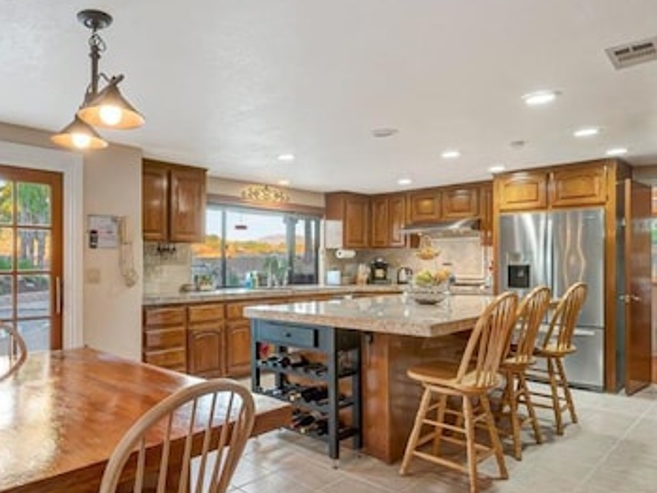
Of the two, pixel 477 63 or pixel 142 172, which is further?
pixel 142 172

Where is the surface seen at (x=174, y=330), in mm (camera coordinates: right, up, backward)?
(-1439, -775, -4273)

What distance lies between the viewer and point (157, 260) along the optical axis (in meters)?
4.81

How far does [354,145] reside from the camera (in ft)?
14.2

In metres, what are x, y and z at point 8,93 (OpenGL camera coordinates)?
(-1.86, 0.90, -2.55)

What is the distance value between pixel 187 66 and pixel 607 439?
3665 millimetres

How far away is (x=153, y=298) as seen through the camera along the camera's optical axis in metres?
4.20

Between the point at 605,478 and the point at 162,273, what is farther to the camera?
the point at 162,273

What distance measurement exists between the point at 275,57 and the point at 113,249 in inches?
87.0

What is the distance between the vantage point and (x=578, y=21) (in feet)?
7.67

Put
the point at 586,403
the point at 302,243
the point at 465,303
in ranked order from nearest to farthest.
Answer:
the point at 465,303 → the point at 586,403 → the point at 302,243

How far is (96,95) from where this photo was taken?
185 centimetres

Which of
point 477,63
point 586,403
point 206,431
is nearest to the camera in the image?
point 206,431

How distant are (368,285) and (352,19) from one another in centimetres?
529

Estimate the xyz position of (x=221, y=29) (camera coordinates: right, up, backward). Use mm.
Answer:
(-477, 932, -2088)

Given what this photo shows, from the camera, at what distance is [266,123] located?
3.52 m

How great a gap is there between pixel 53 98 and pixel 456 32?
86.8 inches

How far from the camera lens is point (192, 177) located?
4.80m

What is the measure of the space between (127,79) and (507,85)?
2.12m

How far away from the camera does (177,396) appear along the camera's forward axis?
39.9 inches

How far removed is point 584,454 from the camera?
3450mm

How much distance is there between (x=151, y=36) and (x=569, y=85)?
2318mm

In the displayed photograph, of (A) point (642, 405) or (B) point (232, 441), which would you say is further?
(A) point (642, 405)
